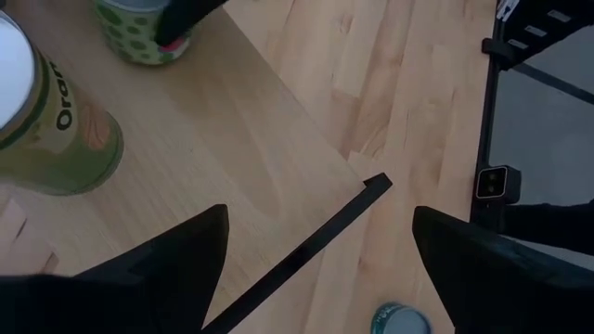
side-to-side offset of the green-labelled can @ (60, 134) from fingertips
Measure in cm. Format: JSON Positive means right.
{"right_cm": -12.1}

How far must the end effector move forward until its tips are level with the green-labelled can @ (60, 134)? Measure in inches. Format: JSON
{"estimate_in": 1.5}

